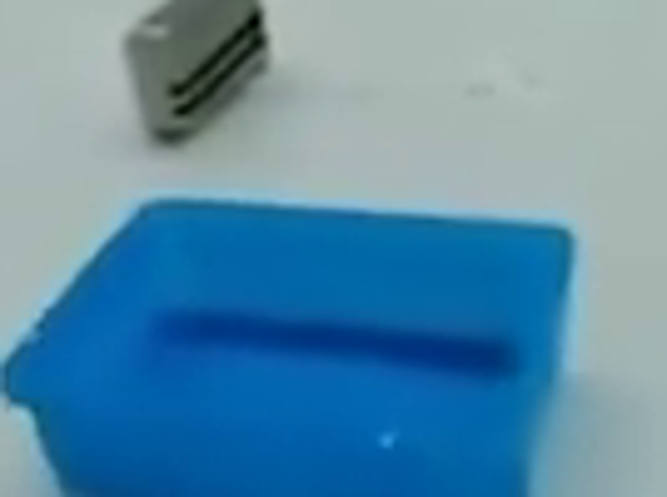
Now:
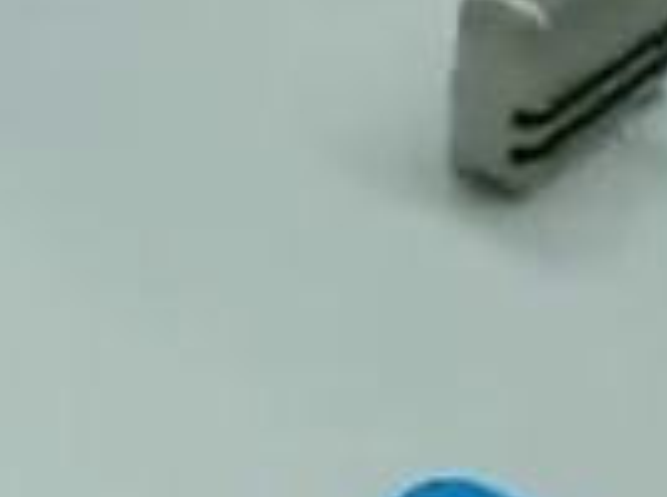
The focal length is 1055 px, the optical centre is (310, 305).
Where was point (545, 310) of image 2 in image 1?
[214, 179]
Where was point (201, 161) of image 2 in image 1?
[7, 173]
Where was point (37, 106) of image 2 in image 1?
out of view
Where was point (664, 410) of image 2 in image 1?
[286, 198]
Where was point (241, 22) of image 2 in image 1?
[3, 101]
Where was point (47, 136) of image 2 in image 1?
out of view
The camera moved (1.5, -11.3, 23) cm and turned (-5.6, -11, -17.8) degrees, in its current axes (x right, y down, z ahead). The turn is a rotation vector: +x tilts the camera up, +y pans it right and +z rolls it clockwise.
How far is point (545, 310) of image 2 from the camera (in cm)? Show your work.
Same point in image 1: (214, 179)
Lens distortion: small
With the camera's turn undone = (214, 179) rotated by (5.6, 11, 17.8) degrees = (475, 81)
Shift in y = 81 - 310 = -229 px
Pixels from centre = 81 - 305 = -224 px
Depth = (focal length * move down - pixels from centre * move ahead) / shift = (1055 * (-11.3) - (-224) * 23) / (-229) = (-11921.5 - (-5152)) / (-229) = -6769.5 / (-229) = 29.6 cm
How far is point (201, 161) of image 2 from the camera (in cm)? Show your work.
Same point in image 1: (7, 173)
Lens distortion: too large to triangulate
Depth by eye: about 35.2 cm
